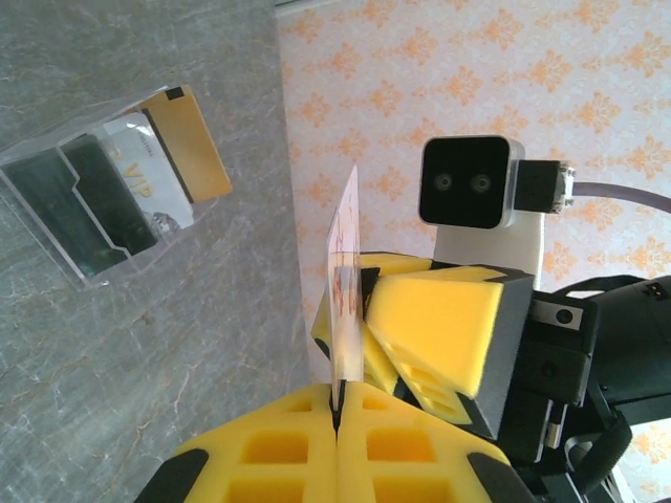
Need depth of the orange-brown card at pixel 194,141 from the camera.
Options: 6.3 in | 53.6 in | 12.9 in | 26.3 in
12.9 in
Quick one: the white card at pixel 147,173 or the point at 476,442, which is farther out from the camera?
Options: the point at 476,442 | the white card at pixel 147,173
the white card at pixel 147,173
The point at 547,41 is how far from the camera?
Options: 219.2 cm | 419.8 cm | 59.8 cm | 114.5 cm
59.8 cm
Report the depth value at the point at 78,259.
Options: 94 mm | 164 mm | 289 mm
289 mm
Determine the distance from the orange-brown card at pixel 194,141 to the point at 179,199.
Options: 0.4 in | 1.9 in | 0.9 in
1.9 in
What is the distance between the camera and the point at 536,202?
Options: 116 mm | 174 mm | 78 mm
174 mm
